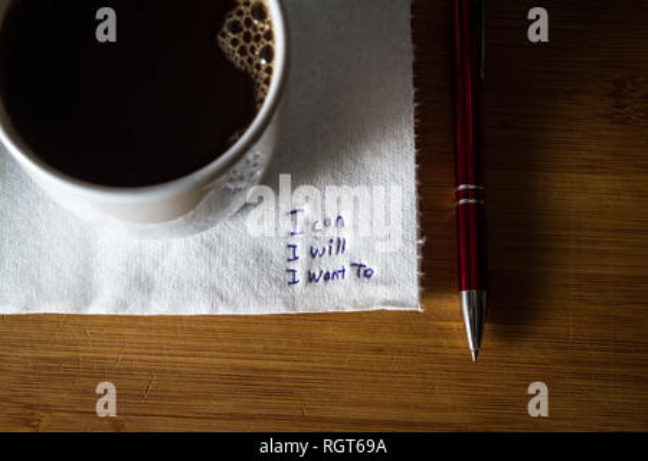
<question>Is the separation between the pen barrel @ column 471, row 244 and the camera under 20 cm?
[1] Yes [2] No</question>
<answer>2</answer>
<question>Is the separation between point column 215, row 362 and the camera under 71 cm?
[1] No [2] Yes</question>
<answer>2</answer>
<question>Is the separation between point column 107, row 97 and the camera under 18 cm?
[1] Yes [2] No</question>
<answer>2</answer>
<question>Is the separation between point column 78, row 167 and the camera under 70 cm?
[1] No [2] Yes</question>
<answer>2</answer>
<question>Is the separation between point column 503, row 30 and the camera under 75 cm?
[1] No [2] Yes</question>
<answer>2</answer>
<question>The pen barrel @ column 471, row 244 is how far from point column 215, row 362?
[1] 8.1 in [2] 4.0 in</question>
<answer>2</answer>
